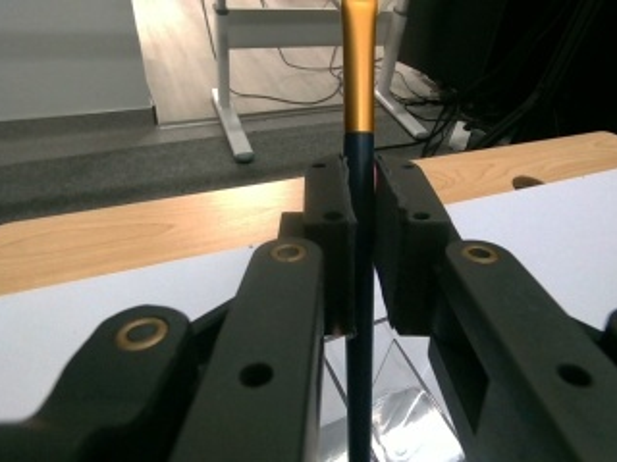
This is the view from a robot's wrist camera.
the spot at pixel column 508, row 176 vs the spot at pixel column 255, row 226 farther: The spot at pixel column 508, row 176.
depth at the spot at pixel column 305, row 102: 1909 millimetres.
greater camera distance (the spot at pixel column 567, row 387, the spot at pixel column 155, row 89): The spot at pixel column 155, row 89.
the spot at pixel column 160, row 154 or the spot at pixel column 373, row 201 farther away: The spot at pixel column 160, row 154.
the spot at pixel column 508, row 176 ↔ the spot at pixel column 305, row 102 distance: 1529 millimetres.
